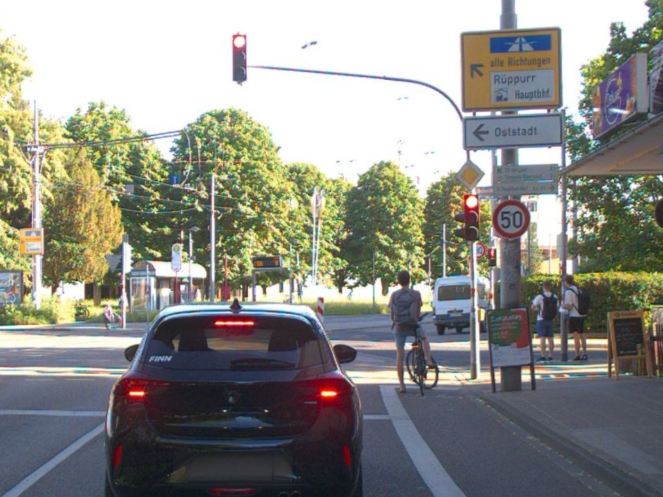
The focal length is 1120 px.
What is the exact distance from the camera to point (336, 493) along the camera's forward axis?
692 cm

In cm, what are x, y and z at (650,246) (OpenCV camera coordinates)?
(1106, -6, 3964)

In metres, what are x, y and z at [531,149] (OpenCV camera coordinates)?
(3.50, -1.64, 19.96)

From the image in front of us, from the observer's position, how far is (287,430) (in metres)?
6.88

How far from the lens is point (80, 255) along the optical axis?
6251 centimetres

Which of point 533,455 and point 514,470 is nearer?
point 514,470

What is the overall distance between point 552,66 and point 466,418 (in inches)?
247

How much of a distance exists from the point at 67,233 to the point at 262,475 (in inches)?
2290

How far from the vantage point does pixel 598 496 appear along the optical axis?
8.58 metres

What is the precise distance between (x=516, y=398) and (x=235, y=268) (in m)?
61.2

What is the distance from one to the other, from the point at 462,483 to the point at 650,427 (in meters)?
3.15

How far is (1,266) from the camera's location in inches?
2354

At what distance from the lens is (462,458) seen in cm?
1056

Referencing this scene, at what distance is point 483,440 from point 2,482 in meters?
5.26

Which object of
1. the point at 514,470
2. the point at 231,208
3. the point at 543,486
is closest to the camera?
the point at 543,486

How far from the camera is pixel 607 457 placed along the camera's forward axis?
990 cm

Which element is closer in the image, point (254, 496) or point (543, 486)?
point (254, 496)

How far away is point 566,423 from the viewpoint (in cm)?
1241

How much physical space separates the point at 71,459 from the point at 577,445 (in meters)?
4.75

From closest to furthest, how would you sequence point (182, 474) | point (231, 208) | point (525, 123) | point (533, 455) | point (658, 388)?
point (182, 474), point (533, 455), point (658, 388), point (525, 123), point (231, 208)

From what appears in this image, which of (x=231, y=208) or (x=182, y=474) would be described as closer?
(x=182, y=474)

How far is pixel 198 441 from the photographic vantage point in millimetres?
6871

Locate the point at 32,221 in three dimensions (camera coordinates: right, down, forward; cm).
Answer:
(-1724, -147, 6398)
